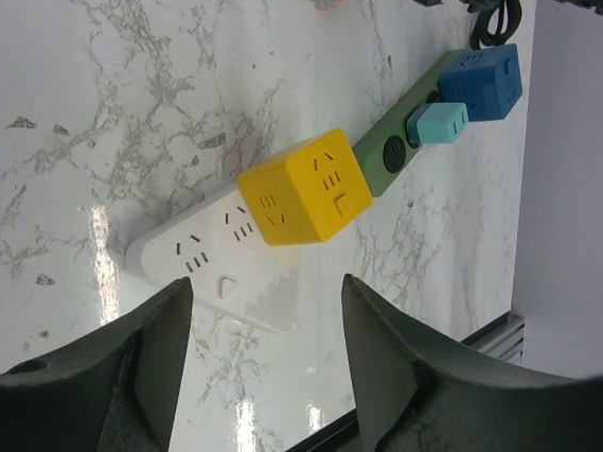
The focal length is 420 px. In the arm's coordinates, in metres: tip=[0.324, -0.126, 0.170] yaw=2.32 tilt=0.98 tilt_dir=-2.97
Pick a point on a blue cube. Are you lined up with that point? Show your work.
Blue cube: pixel (480, 81)
Where the gripper would land if it went straight down: (114, 242)
Gap right in the image ≈ 0.347 m
Gap up in the image ≈ 0.141 m
Image right, in the arm's axes = (cos(yaw), sin(yaw)) = (cos(2.32), sin(2.32)) = (-0.681, 0.732)
Image up, in the arm's axes = (-sin(yaw), cos(yaw)) = (-0.732, -0.681)
Move = gap right · image right + gap up · image up = 0.347 · (-0.681, 0.732) + 0.141 · (-0.732, -0.681) = (-0.340, 0.158) m
Target = tip + move = (0.324, -0.126) + (-0.340, 0.158) = (-0.016, 0.032) m
Length of the move = √((-0.340)² + 0.158²) = 0.375 m
Lined up (within 0.02 m)? 0.375 ≥ 0.02, so no
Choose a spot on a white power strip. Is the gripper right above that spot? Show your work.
White power strip: pixel (202, 260)
Where the gripper would land if it went straight down: (114, 242)
Gap right in the image ≈ 0.047 m
Gap up in the image ≈ -0.014 m
Image right, in the arm's axes = (cos(yaw), sin(yaw)) = (cos(2.32), sin(2.32)) = (-0.681, 0.732)
Image up, in the arm's axes = (-sin(yaw), cos(yaw)) = (-0.732, -0.681)
Move = gap right · image right + gap up · image up = 0.047 · (-0.681, 0.732) + (-0.014) · (-0.732, -0.681) = (-0.022, 0.044) m
Target = tip + move = (0.324, -0.126) + (-0.022, 0.044) = (0.302, -0.082) m
Length of the move = √((-0.022)² + 0.044²) = 0.049 m
Lined up (within 0.02 m)? 0.049 ≥ 0.02, so no
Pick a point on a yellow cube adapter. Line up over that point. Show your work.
Yellow cube adapter: pixel (309, 186)
Where the gripper would land if it went straight down: (114, 242)
Gap right in the image ≈ 0.093 m
Gap up in the image ≈ 0.035 m
Image right, in the arm's axes = (cos(yaw), sin(yaw)) = (cos(2.32), sin(2.32)) = (-0.681, 0.732)
Image up, in the arm's axes = (-sin(yaw), cos(yaw)) = (-0.732, -0.681)
Move = gap right · image right + gap up · image up = 0.093 · (-0.681, 0.732) + 0.035 · (-0.732, -0.681) = (-0.089, 0.044) m
Target = tip + move = (0.324, -0.126) + (-0.089, 0.044) = (0.235, -0.082) m
Length of the move = √((-0.089)² + 0.044²) = 0.099 m
Lined up before the move (within 0.02 m)? 0.099 ≥ 0.02, so no
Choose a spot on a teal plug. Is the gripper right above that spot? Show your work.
Teal plug: pixel (438, 123)
Where the gripper would land if it went straight down: (114, 242)
Gap right in the image ≈ 0.284 m
Gap up in the image ≈ 0.094 m
Image right, in the arm's axes = (cos(yaw), sin(yaw)) = (cos(2.32), sin(2.32)) = (-0.681, 0.732)
Image up, in the arm's axes = (-sin(yaw), cos(yaw)) = (-0.732, -0.681)
Move = gap right · image right + gap up · image up = 0.284 · (-0.681, 0.732) + 0.094 · (-0.732, -0.681) = (-0.262, 0.144) m
Target = tip + move = (0.324, -0.126) + (-0.262, 0.144) = (0.062, 0.018) m
Length of the move = √((-0.262)² + 0.144²) = 0.299 m
Lined up (within 0.02 m)? 0.299 ≥ 0.02, so no
